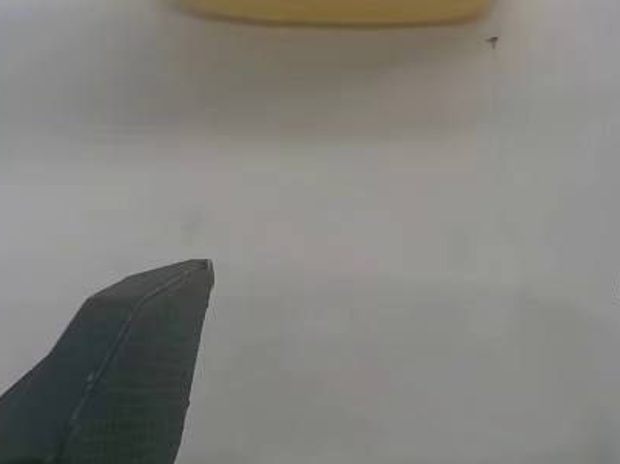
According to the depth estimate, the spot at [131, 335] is 7.0 centimeters from the camera.
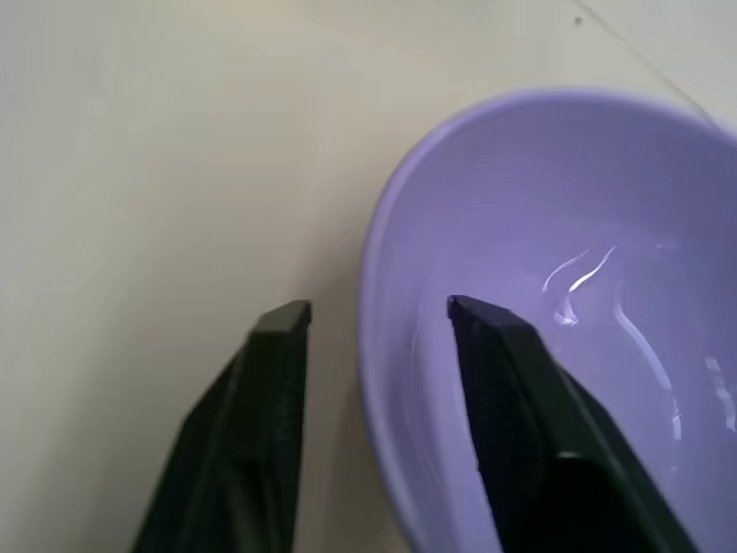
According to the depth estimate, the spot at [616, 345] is 13.9 centimeters from the camera.
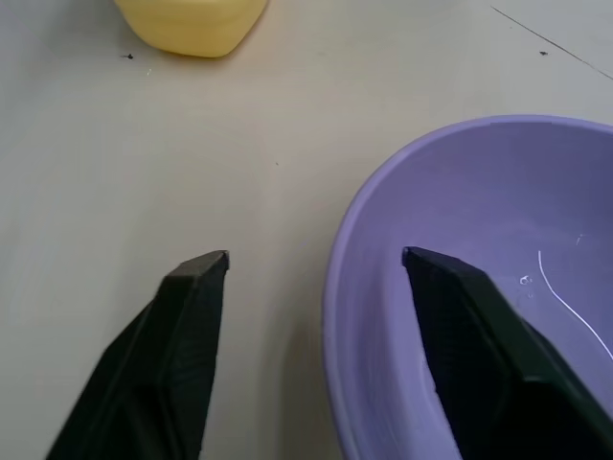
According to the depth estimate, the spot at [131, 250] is 14.0 centimeters from the camera.
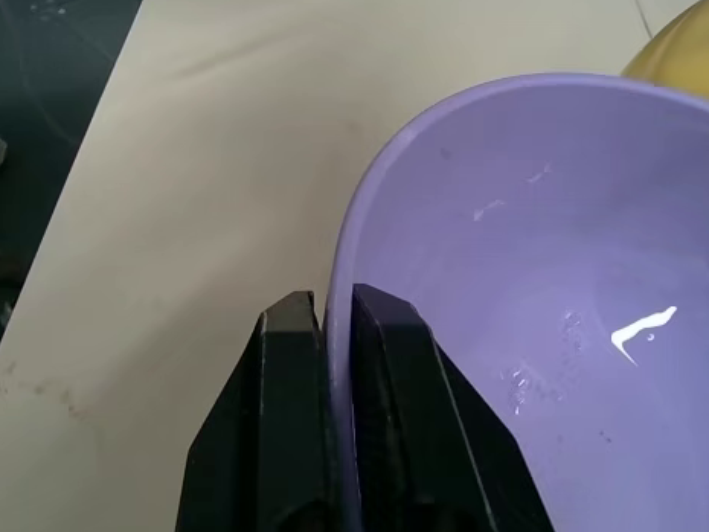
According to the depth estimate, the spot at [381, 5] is 38.5 centimeters from the camera.
